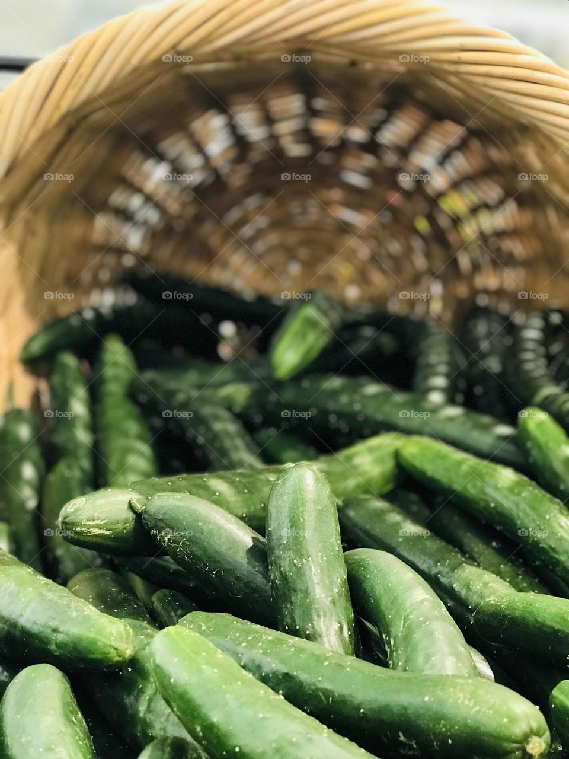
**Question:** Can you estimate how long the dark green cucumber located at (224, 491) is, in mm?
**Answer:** 185 mm

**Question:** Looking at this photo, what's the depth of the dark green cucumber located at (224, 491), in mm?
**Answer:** 587 mm

